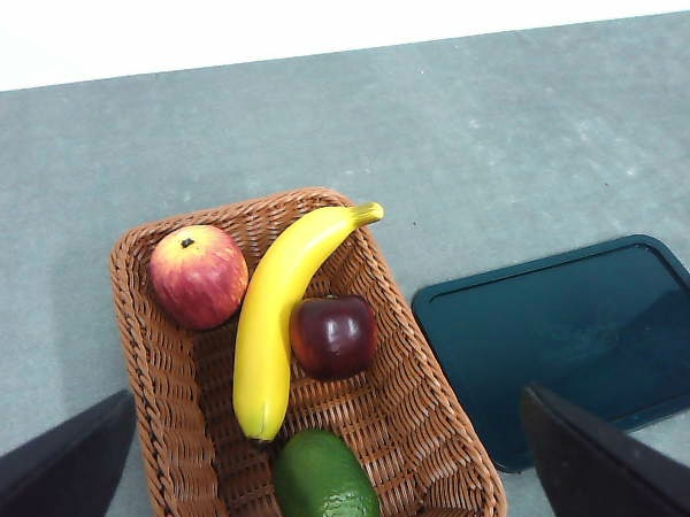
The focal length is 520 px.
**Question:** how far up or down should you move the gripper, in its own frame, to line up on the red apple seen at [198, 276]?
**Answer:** down: 5.8 centimeters

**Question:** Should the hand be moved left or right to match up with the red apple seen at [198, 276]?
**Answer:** left

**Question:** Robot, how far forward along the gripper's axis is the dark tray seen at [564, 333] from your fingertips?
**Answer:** ~30.0 centimeters

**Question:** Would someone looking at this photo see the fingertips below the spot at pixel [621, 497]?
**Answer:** nope

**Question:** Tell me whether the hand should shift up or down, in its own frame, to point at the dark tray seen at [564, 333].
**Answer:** down

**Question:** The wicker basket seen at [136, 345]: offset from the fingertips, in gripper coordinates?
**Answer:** left: 13.2 centimeters, down: 9.6 centimeters and forward: 20.9 centimeters

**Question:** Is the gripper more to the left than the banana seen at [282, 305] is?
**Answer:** nope

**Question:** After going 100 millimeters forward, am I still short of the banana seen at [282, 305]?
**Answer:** yep

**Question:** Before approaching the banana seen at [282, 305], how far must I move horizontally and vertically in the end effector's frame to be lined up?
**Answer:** left: 3.7 centimeters and down: 8.4 centimeters

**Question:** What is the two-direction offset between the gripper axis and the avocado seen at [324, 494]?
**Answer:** left: 0.4 centimeters and down: 15.6 centimeters

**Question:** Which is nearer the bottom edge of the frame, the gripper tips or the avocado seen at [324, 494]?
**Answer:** the avocado seen at [324, 494]

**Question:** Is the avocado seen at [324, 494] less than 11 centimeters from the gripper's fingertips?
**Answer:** nope

